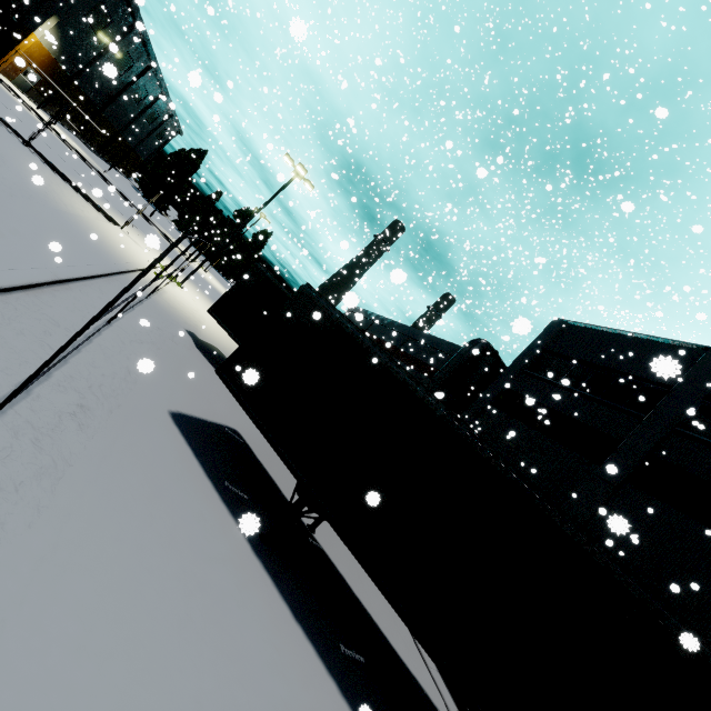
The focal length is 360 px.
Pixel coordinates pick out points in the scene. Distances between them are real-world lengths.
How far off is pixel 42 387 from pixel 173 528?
2.76 metres

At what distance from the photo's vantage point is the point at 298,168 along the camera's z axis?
68.5 ft

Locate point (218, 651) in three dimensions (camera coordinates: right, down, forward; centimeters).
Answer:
(-160, 345, 414)

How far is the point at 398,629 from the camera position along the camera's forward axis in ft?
27.4

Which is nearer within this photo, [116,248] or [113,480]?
[113,480]

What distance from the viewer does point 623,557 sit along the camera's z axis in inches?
494

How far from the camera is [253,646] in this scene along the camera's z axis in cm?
460

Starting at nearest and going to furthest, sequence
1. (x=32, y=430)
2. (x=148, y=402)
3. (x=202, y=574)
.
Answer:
1. (x=32, y=430)
2. (x=202, y=574)
3. (x=148, y=402)

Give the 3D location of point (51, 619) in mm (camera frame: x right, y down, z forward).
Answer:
(-2643, 2295, 3092)

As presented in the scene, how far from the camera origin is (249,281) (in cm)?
1413

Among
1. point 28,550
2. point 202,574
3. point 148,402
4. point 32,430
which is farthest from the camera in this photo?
point 148,402

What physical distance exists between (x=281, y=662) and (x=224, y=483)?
3387 mm

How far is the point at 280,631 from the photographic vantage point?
17.1ft

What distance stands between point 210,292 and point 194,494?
28737mm

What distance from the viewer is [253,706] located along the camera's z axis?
3943 millimetres

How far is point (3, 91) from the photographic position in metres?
28.4

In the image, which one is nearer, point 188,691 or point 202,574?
point 188,691

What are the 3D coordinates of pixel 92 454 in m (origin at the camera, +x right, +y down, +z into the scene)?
(-3.70, 1.40, 5.01)

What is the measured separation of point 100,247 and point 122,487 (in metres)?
11.8

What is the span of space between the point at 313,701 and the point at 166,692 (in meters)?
2.27

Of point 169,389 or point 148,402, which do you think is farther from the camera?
point 169,389

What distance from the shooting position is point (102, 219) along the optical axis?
728 inches

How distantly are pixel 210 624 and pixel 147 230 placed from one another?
34.4m
